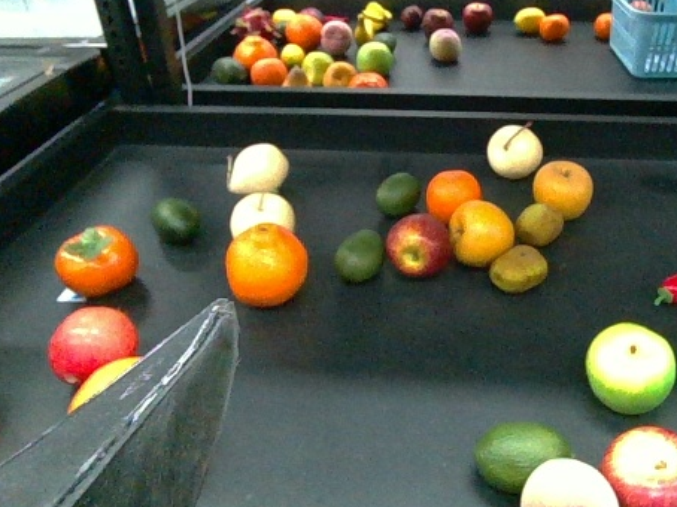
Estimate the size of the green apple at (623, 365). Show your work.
Physical span ~ 8.2 cm
Edges: (590, 349), (671, 389)
Span in the image = sqrt((671 - 590)**2 + (389 - 349)**2) = 90 px
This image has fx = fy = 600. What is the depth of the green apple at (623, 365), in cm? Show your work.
Depth = focal length * physical span / span in the image = 600 * 8.2 / 90 = 54.7 cm
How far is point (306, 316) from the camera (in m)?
0.701
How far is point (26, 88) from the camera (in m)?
0.908
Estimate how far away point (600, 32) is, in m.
1.660
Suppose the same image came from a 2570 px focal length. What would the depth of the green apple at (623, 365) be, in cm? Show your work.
Depth = focal length * physical span / span in the image = 2570 * 8.2 / 90 = 234.2 cm
